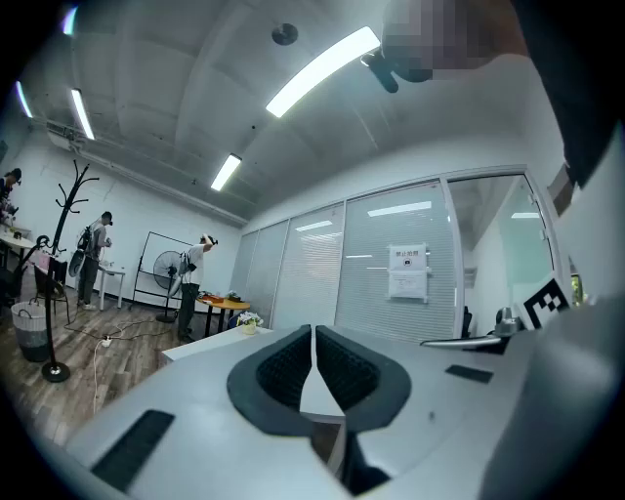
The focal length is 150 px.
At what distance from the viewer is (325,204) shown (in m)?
2.059

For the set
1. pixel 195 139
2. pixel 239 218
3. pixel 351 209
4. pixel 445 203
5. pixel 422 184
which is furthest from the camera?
pixel 239 218

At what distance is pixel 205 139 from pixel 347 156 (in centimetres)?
303.6

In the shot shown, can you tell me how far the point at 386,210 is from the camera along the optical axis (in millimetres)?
1451

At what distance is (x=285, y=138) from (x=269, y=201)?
1.563 m

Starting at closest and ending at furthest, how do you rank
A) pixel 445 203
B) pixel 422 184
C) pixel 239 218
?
pixel 445 203 < pixel 422 184 < pixel 239 218

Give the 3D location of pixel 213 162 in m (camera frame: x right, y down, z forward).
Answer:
(-2.479, -2.232, 2.959)

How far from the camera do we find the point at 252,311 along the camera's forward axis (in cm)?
272.2

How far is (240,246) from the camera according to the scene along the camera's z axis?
4.075 metres

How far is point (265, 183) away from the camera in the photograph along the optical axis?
142.22 inches

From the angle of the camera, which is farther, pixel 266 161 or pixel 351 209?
pixel 266 161

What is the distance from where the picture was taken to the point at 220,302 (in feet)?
7.544

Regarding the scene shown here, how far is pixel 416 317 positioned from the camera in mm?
1013

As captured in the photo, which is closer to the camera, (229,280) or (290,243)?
(290,243)

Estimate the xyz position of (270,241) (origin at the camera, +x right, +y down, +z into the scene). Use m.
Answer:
(-0.858, -0.200, 2.912)

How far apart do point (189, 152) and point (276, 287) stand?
382.8 centimetres

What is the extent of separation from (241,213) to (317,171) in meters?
2.924

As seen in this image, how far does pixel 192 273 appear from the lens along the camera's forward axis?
2.117 metres

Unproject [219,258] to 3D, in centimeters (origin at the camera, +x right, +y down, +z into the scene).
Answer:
(-266.8, 19.3, 382.0)

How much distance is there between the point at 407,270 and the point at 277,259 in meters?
2.003

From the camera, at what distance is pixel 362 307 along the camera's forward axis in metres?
1.354

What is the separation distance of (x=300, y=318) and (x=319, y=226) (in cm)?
129.8

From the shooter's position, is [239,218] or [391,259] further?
[239,218]
